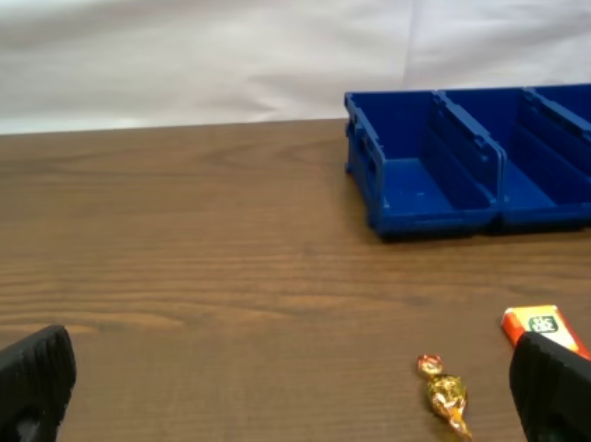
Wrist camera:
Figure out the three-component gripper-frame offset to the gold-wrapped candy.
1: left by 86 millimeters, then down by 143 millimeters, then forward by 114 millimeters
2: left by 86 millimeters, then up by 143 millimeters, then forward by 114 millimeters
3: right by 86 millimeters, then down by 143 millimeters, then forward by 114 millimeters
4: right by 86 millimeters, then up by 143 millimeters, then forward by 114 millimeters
3
